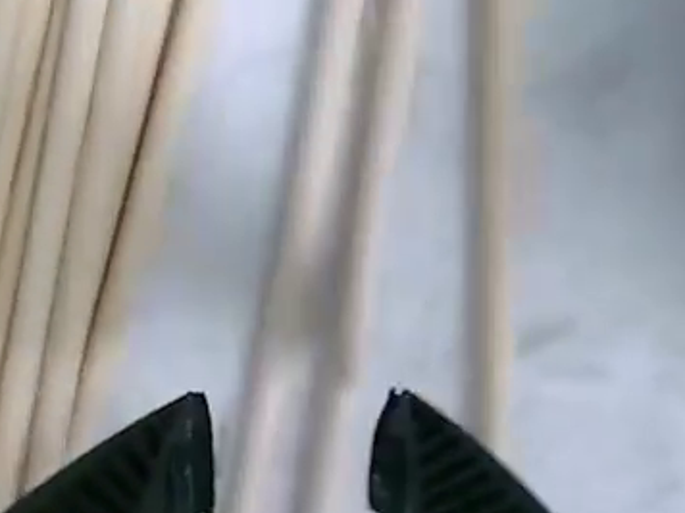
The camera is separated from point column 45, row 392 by 6.2 inches.
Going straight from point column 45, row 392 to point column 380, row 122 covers 3.1 inches.
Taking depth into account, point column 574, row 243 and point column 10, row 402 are 4.1 inches apart.
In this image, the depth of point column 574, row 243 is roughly 6.0 inches.
